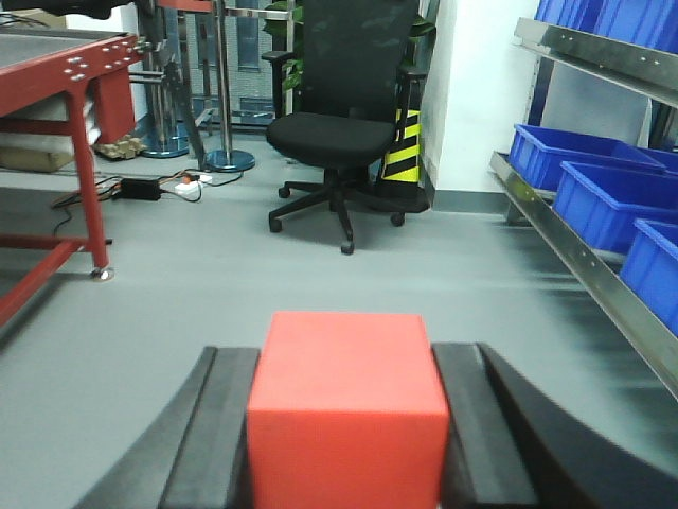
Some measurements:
Prompt: Could you check which is nearer to the camera, the magnetic block at pixel (349, 408) or the point at (280, 73)? Answer in a sentence.
Response: Comparing how far the magnetic block at pixel (349, 408) and the point at (280, 73) are from the camera, the nearer is the magnetic block at pixel (349, 408).

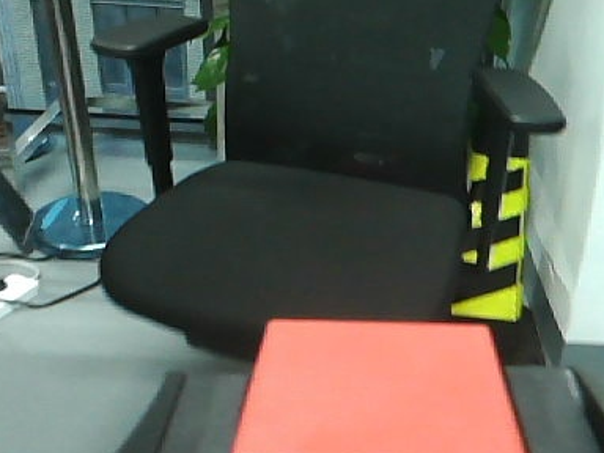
Prompt: Could you check which is nearer to the camera, the point at (335, 74) or the point at (165, 444)? Answer in a sentence.
Response: Comparing how far the point at (335, 74) and the point at (165, 444) are from the camera, the nearer is the point at (165, 444).

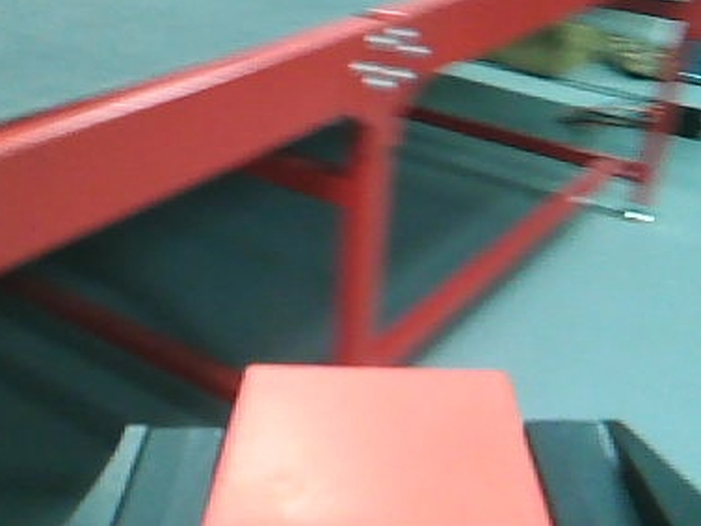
Prompt: Could you check which is nearer to the camera, the point at (634, 290) or the point at (127, 352)? Answer in a sentence.
Response: Comparing how far the point at (634, 290) and the point at (127, 352) are from the camera, the nearer is the point at (127, 352).

